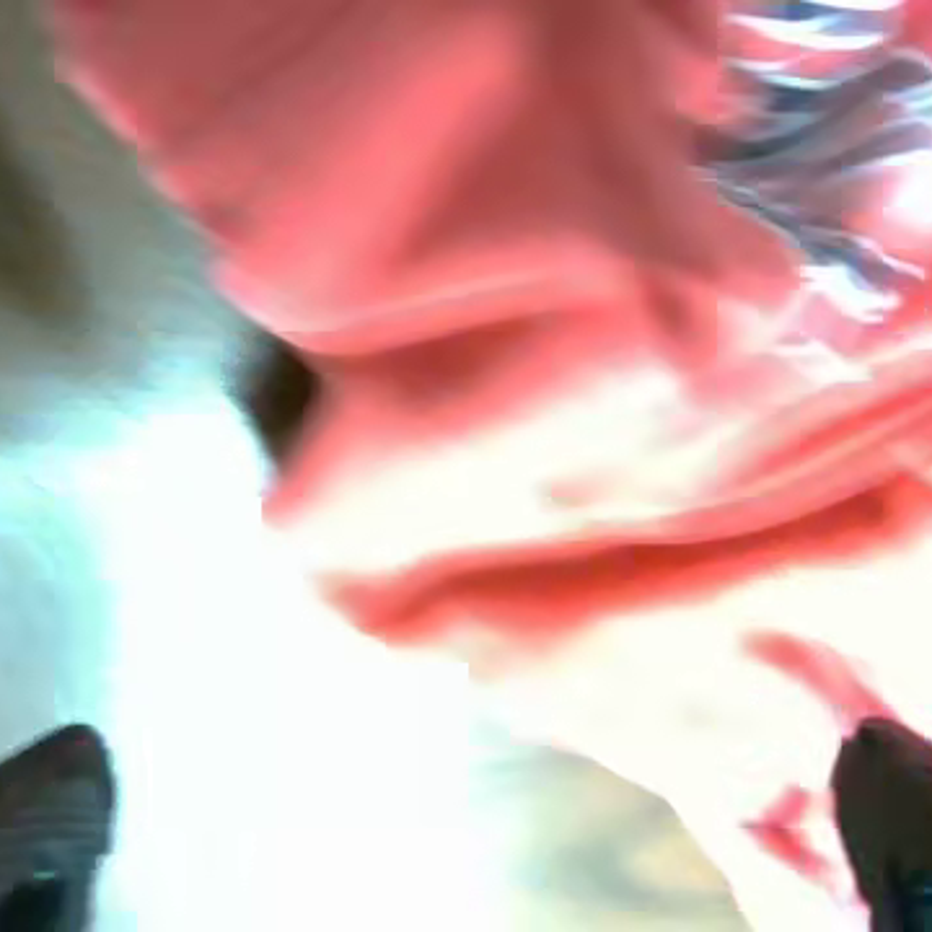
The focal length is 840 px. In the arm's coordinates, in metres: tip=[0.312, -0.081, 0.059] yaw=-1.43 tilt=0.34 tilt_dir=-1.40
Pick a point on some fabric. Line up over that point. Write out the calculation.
Fabric: pixel (627, 205)
Going straight down, the gripper lands at: (340, 487)
Error right in the image ≈ 0.040 m
Error up in the image ≈ 0.053 m
Image right, in the arm's axes = (cos(yaw), sin(yaw)) = (cos(-1.43), sin(-1.43)) = (0.140, -0.990)
Image up, in the arm's axes = (-sin(yaw), cos(yaw)) = (0.990, 0.140)
Move = error right × image right + error up × image up = 0.040 × (0.140, -0.990) + 0.053 × (0.990, 0.140) = (0.058, -0.032) m
Target = tip + move = (0.312, -0.081) + (0.058, -0.032) = (0.370, -0.113) m
Length of the move = √(0.058² + (-0.032)²) = 0.066 m
Lined up to begin with (within 0.02 m)? 0.066 ≥ 0.02, so no
